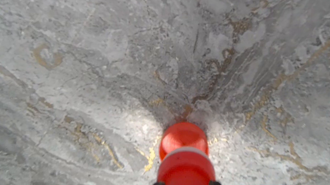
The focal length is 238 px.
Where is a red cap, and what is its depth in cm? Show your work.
Pixel: (182, 139)
Edges: (160, 142), (206, 137)
Apparent size = √((206 - 160)² + (142 - 137)²) = 46 px
Physical size ≈ 2.4 cm
Distance = focal length × physical size / apparent size = 238 × 2.4 / 46 = 12.4 cm
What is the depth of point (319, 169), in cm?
13.4
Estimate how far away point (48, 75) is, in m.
0.125
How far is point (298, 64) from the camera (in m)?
0.122
